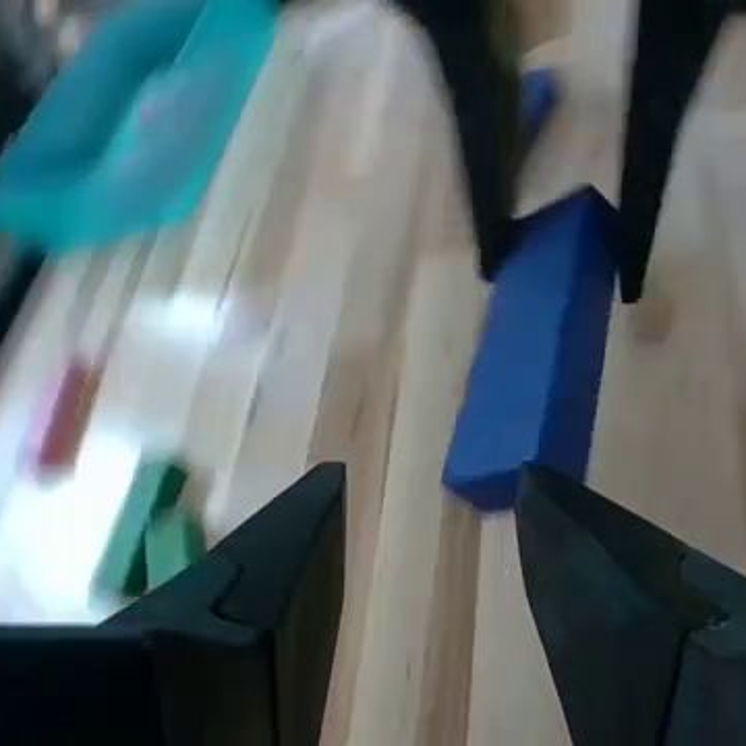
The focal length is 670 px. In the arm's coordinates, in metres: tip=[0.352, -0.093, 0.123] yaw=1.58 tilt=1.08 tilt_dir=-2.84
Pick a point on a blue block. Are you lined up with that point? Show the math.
Blue block: at (535, 371)
Going straight down, the gripper lands at: (623, 676)
Offset right in the image ≈ 0.016 m (measured in the arm's xy plane; from this camera angle, the point appears left of the landing spot)
Offset up in the image ≈ 0.029 m
Image right, in the arm's axes = (cos(yaw), sin(yaw)) = (cos(1.58), sin(1.58)) = (-0.009, 1.000)
Image up, in the arm's axes = (-sin(yaw), cos(yaw)) = (-1.000, -0.009)
Move = offset right * image right + offset up * image up = 0.016 * (-0.009, 1.000) + 0.029 * (-1.000, -0.009) = (-0.029, 0.016) m
Goal = tip + move = (0.352, -0.093) + (-0.029, 0.016) = (0.323, -0.077) m
Length of the move = sqrt((-0.029)^2 + 0.016^2) = 0.033 m
Lined up (within 0.02 m)? 0.033 >= 0.02, so no
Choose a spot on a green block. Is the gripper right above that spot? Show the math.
Green block: at (121, 579)
Going straight down, the gripper lands at: (623, 676)
Offset right in the image ≈ -0.208 m
Offset up in the image ≈ 0.063 m
Image right, in the arm's axes = (cos(yaw), sin(yaw)) = (cos(1.58), sin(1.58)) = (-0.009, 1.000)
Image up, in the arm's axes = (-sin(yaw), cos(yaw)) = (-1.000, -0.009)
Move = offset right * image right + offset up * image up = -0.208 * (-0.009, 1.000) + 0.063 * (-1.000, -0.009) = (-0.061, -0.209) m
Goal = tip + move = (0.352, -0.093) + (-0.061, -0.209) = (0.291, -0.302) m
Length of the move = sqrt((-0.061)^2 + (-0.209)^2) = 0.218 m
Lined up (within 0.02 m)? 0.218 >= 0.02, so no
